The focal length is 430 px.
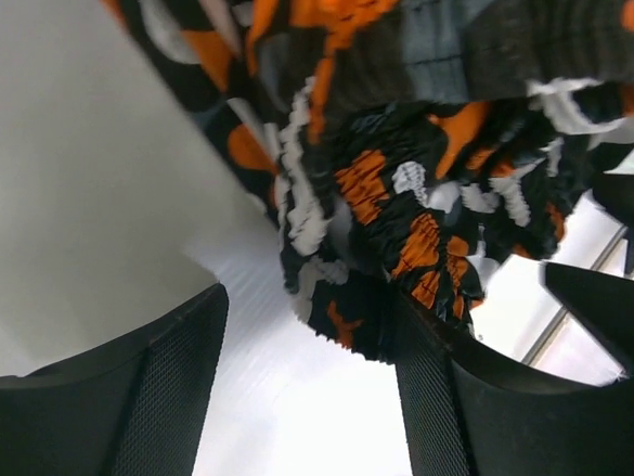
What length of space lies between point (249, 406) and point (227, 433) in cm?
1.5

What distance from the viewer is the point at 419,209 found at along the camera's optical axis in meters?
0.146

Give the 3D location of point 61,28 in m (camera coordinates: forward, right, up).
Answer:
(0.097, -0.059, 0.048)

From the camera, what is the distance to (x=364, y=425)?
26.0 centimetres

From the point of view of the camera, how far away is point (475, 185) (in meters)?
0.157

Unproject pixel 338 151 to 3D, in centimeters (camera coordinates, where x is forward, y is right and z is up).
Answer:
(12.7, 0.7, 2.6)

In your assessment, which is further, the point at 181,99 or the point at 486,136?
the point at 486,136

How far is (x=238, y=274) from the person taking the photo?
156 millimetres

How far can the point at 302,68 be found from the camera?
0.091 m

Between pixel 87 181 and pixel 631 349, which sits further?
pixel 631 349

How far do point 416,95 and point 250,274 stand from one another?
98 millimetres

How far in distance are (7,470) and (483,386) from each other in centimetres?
6.3

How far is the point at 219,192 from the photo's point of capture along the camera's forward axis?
0.138 m

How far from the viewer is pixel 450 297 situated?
0.525ft

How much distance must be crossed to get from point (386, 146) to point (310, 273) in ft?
0.153

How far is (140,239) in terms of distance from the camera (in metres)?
0.128

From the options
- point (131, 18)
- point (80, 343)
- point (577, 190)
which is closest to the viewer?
point (131, 18)
